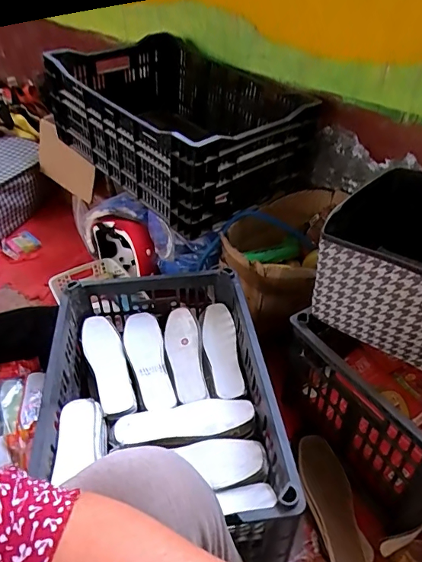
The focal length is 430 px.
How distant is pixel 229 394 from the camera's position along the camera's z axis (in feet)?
2.52

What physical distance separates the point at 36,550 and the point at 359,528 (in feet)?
2.15

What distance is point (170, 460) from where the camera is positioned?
14.63 inches

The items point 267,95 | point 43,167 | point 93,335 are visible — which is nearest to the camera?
point 93,335

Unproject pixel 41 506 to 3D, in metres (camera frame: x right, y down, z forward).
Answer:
(-0.112, 0.148, 0.285)

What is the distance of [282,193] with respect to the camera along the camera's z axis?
1103 millimetres

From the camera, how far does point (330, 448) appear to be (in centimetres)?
83.3

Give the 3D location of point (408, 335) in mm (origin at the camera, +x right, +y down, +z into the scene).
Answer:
(299, 82, 656)

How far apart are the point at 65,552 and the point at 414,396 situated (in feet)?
2.65

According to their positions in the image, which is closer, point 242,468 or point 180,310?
point 242,468

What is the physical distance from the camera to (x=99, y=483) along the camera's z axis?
1.153ft

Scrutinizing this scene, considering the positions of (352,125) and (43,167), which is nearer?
(352,125)

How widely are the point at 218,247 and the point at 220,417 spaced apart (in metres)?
0.45

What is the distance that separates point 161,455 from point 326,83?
38.50 inches

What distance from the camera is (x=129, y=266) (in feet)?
4.27

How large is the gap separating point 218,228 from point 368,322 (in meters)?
0.44

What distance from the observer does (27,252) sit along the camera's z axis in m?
1.45

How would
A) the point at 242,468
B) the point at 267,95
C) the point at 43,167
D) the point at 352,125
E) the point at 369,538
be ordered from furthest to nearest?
1. the point at 43,167
2. the point at 267,95
3. the point at 352,125
4. the point at 369,538
5. the point at 242,468

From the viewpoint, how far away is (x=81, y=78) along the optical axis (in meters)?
1.12

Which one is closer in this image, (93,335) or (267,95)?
(93,335)

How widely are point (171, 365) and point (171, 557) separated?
0.56 m

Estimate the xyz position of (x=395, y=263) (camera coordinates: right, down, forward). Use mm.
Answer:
(268, -26, 627)

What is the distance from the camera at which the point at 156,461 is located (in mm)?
366
